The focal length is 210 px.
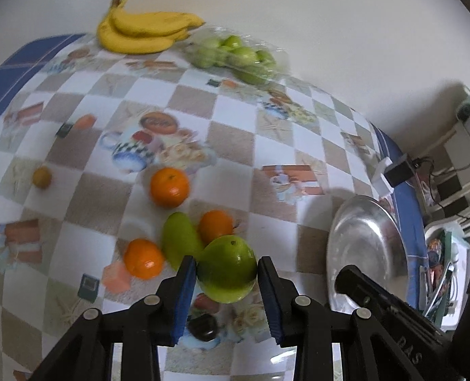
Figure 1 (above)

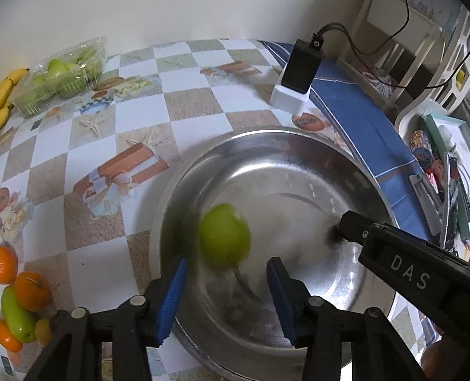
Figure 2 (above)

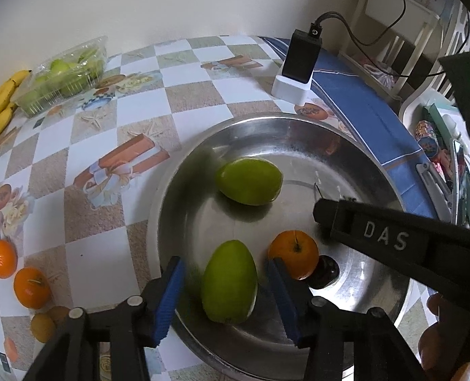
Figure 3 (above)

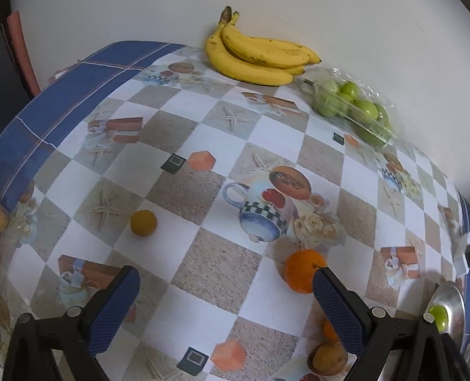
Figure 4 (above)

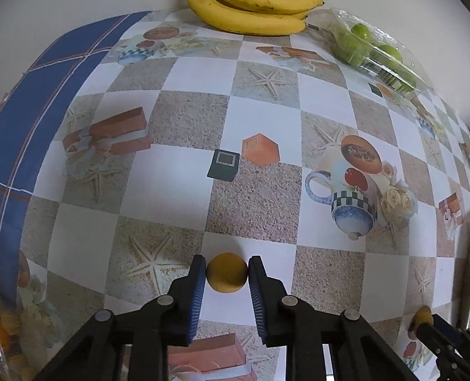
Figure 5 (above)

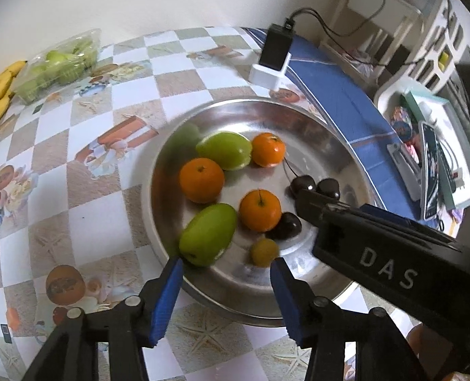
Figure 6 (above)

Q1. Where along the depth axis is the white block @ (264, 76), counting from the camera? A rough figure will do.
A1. 276 mm.

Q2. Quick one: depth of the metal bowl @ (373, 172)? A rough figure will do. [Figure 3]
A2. Maybe 185 mm.

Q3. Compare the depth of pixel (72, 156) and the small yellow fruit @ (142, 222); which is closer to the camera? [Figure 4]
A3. The small yellow fruit @ (142, 222) is closest.

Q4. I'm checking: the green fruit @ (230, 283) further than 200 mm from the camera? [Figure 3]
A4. No

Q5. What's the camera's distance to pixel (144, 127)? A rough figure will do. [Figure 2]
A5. That's 216 mm.

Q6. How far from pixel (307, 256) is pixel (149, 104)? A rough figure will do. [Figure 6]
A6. Estimated: 260 mm.

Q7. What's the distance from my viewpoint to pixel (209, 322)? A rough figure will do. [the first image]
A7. Estimated at 154 mm.

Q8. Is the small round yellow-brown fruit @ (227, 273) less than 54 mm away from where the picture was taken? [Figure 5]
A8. No

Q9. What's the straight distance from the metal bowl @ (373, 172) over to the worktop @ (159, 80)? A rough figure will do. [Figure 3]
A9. ~297 mm

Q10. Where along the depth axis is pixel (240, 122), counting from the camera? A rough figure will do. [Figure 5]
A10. I'd estimate 170 mm.

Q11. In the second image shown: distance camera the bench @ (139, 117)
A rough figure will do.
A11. Depth: 223 mm.

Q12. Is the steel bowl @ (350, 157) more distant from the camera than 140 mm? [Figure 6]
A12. Yes

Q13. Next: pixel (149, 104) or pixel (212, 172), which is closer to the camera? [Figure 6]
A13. It's pixel (212, 172).

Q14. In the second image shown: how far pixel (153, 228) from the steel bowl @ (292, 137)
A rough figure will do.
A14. About 158 mm, straight-line.

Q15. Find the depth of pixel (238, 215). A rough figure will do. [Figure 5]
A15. Approximately 145 mm.

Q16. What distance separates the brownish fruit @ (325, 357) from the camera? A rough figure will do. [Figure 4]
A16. It's roughly 127 mm from the lens.

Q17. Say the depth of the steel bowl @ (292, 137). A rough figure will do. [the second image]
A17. The steel bowl @ (292, 137) sits about 205 mm away.

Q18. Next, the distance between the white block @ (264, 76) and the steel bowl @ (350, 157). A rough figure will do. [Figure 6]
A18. About 168 mm.

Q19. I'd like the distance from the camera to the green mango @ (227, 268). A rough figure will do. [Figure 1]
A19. 103 mm, roughly.

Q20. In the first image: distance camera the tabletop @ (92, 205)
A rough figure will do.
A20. I'd say 179 mm.

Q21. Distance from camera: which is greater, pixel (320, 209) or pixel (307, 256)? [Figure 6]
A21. My answer is pixel (307, 256).

